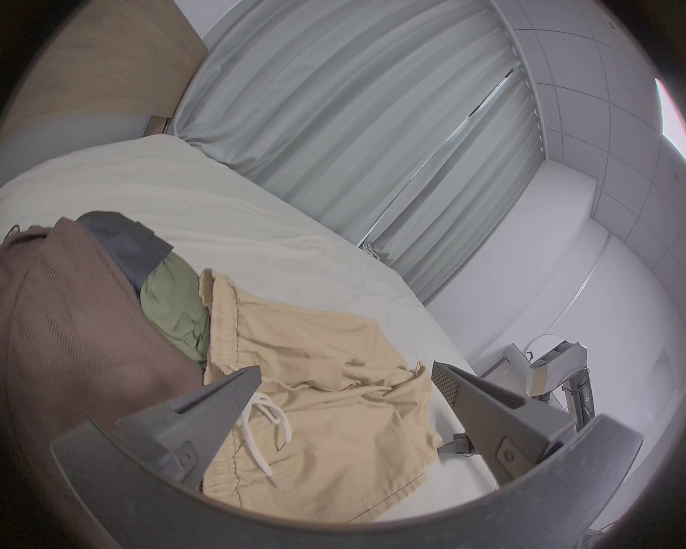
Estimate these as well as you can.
The photo places point (x=403, y=312) at a depth of 84 cm.
The distance between the lens and point (x=418, y=258) is 173 cm.
Seen from the camera, point (x=401, y=426) lies at a depth of 26 cm.
Comparing point (x=406, y=305) and point (x=425, y=416), the more distant object is point (x=406, y=305).
A straight line from point (x=425, y=416) to point (x=443, y=238) would be 173 cm long.
